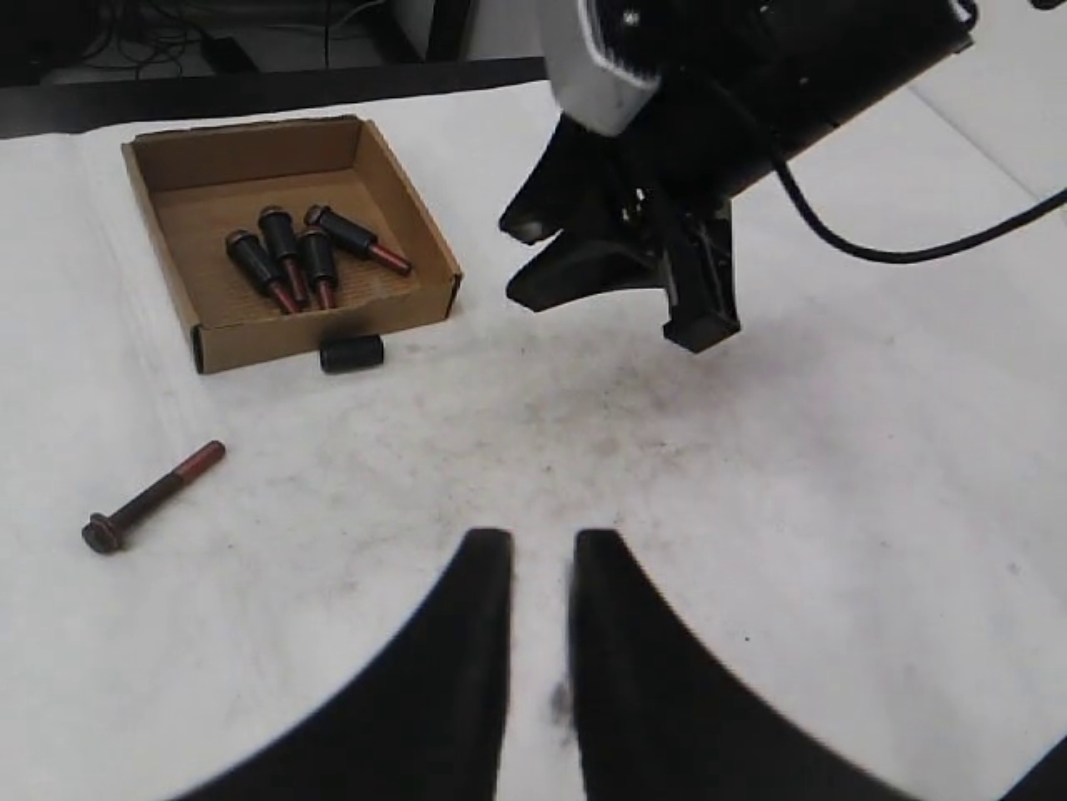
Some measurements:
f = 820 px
**If the camera stays put, does the cardboard box at (205, 182) need to go right or left to end up horizontally centred?**
right

**If the camera stays put, does the bolt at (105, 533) need to go right or left to end up horizontally centred?**
right

**From what you can see on screen, is the cardboard box at (205, 182) up or down from the bolt?**
up

**Would the cardboard box at (205, 182) turn out narrow enough for fingers spreading to 20 centimeters?**
Yes

